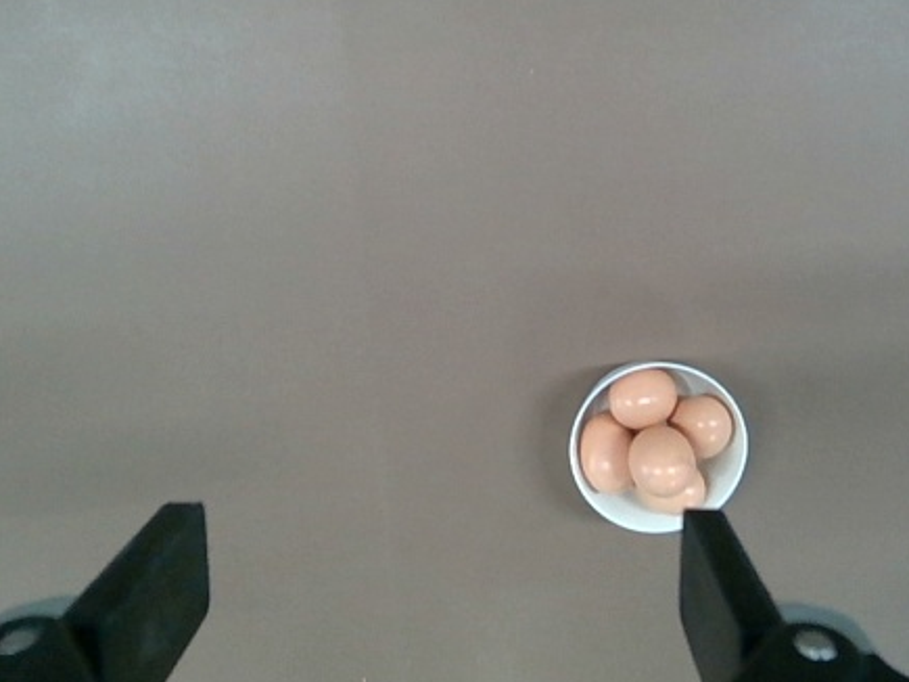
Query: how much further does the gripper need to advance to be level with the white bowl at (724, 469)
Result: 35.7 centimeters
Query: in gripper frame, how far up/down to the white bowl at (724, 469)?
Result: 14.1 centimeters down
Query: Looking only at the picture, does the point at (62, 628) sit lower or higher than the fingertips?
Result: Lower
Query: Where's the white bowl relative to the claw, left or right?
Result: Right
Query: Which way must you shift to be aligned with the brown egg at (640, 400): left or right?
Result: Right
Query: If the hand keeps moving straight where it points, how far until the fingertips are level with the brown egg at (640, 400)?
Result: 35.2 centimeters
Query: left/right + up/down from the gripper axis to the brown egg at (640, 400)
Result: 10.2 centimeters right, 9.1 centimeters down
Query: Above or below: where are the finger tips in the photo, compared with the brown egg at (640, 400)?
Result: Below
